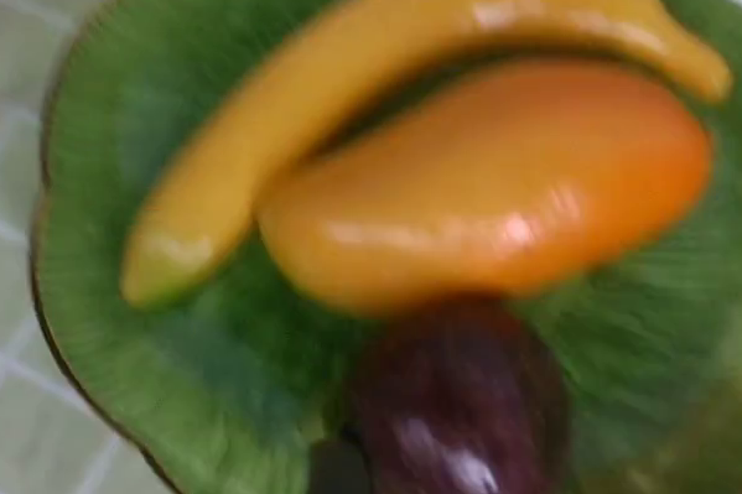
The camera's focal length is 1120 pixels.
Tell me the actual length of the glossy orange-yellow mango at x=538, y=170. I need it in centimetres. 11.9 centimeters
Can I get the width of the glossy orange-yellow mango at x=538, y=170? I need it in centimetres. 6.4 centimeters
